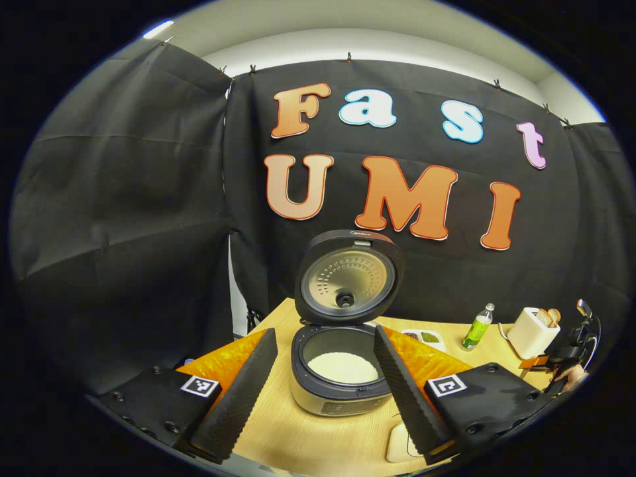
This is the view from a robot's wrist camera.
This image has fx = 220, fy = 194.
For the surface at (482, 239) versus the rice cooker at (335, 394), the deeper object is the surface at (482, 239).
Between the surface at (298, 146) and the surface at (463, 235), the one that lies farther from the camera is the surface at (298, 146).
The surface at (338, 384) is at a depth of 28 cm.
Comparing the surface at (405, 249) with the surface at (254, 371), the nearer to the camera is the surface at (254, 371).
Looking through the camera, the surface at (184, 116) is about 64 cm away.
